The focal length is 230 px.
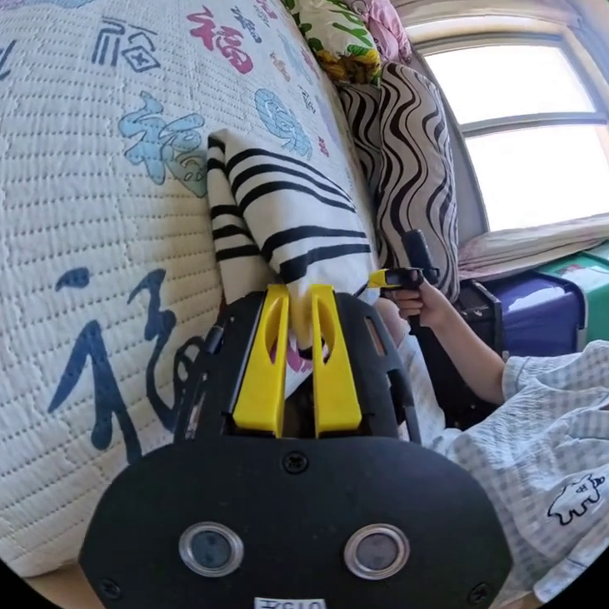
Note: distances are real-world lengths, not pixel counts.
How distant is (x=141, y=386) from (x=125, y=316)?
0.038 metres

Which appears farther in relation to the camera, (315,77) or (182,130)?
(315,77)

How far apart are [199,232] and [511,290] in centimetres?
111.8

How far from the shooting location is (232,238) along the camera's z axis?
150mm

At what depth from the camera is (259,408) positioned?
68mm

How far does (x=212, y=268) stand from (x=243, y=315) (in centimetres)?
7.8

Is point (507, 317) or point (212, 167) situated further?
point (507, 317)

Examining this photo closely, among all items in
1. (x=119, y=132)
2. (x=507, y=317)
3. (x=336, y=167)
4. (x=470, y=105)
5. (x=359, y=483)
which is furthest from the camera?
(x=470, y=105)

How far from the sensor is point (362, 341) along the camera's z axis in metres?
0.088

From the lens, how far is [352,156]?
722 mm

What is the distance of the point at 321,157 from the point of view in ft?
1.249

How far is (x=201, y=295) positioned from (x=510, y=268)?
116.9 cm

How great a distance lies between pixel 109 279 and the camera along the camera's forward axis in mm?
94

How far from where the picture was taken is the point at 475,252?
2.991 feet

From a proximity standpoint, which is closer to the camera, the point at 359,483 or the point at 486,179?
the point at 359,483

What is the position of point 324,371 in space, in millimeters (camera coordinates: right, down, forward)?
(7, 23, 78)

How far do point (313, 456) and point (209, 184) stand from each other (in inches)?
6.60

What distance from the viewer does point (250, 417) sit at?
0.213 ft

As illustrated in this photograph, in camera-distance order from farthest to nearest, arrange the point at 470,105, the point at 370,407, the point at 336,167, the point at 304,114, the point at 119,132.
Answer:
1. the point at 470,105
2. the point at 336,167
3. the point at 304,114
4. the point at 119,132
5. the point at 370,407

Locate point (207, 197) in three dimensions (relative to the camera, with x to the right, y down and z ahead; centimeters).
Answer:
(-7.4, -8.1, 15.7)

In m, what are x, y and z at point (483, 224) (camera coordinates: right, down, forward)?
(0.934, -0.388, 0.955)

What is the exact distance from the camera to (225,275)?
0.504 feet

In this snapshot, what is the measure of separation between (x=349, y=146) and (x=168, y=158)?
792mm
